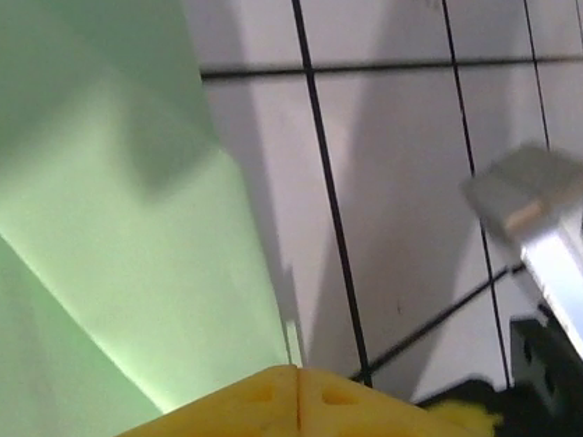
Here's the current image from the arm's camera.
The paper plane at <49, 219> has a depth from the camera of 11.3 cm.
A string stretched from the paper plane at <49, 219> to point <85, 346> would measure 2.8 cm.
Measured from the camera, the farther of point <384, 210> and point <267, 43> is point <384, 210>.
